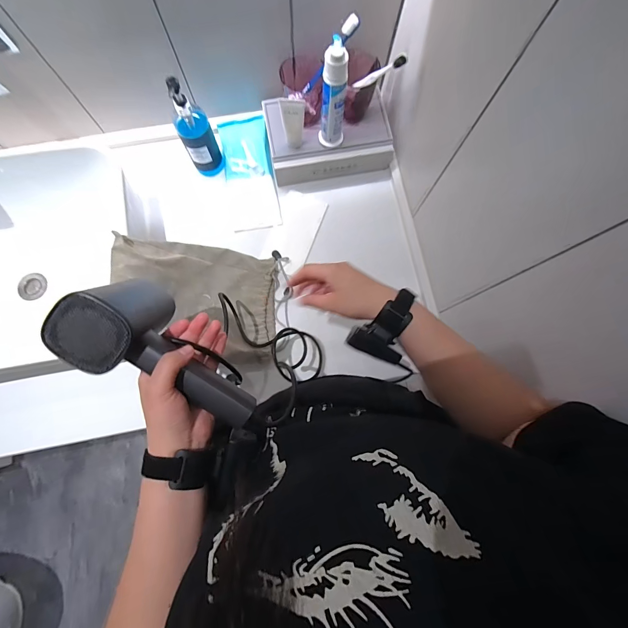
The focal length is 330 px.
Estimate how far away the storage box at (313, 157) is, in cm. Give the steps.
Endpoints: (270, 147), (390, 126)
Real size ≈ 25.4 cm
Apparent size = sqrt((390 - 270)^2 + (147 - 126)^2) = 122 px
Depth = focal length * real size / apparent size = 330 * 25.4 / 122 = 68.7 cm
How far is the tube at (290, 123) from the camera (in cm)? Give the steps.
Endpoints: (291, 98), (298, 148)
Real size ≈ 9.3 cm
Apparent size = sqrt((298 - 291)^2 + (148 - 98)^2) = 50 px
Depth = focal length * real size / apparent size = 330 * 9.3 / 50 = 61.4 cm
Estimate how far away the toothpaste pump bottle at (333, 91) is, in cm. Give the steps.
Endpoints: (337, 34), (330, 148)
Real size ≈ 19.9 cm
Apparent size = sqrt((337 - 330)^2 + (148 - 34)^2) = 114 px
Depth = focal length * real size / apparent size = 330 * 19.9 / 114 = 57.6 cm
